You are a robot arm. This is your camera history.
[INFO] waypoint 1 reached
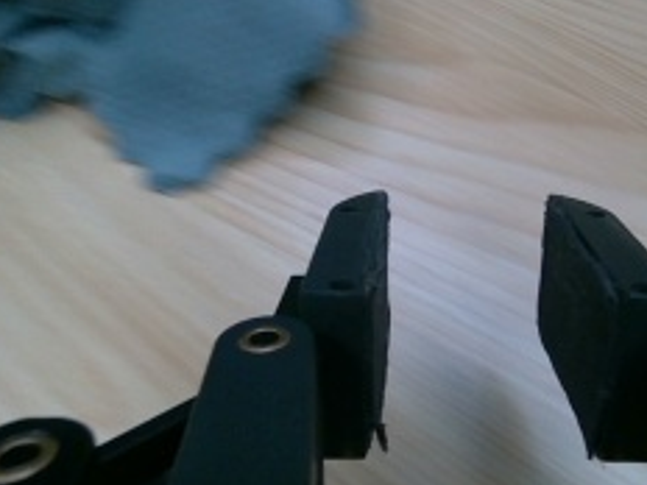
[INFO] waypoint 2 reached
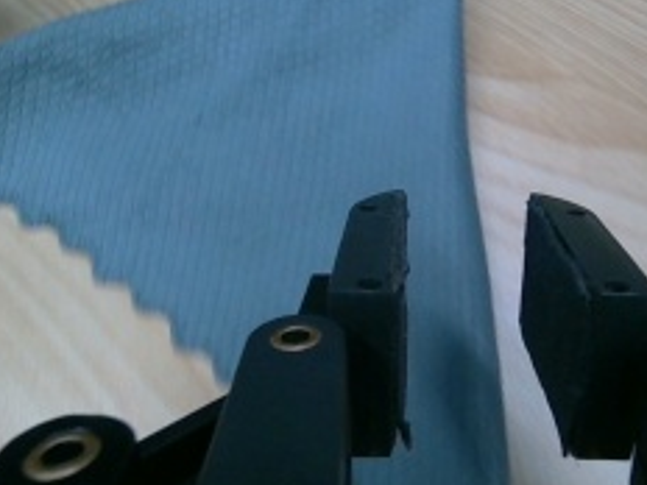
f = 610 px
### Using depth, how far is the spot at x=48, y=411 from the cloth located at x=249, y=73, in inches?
~3.9 inches

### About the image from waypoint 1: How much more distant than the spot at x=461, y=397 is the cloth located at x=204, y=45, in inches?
~1.7 inches

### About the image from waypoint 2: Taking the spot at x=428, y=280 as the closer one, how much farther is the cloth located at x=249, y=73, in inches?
~1.9 inches

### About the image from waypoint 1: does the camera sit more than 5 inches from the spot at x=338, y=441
no

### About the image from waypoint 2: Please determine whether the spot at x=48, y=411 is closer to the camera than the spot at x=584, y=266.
no

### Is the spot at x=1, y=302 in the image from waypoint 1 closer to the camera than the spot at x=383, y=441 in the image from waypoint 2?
no

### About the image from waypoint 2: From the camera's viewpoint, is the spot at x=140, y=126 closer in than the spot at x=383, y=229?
no

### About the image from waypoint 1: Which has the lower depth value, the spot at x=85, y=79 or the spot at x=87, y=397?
the spot at x=87, y=397

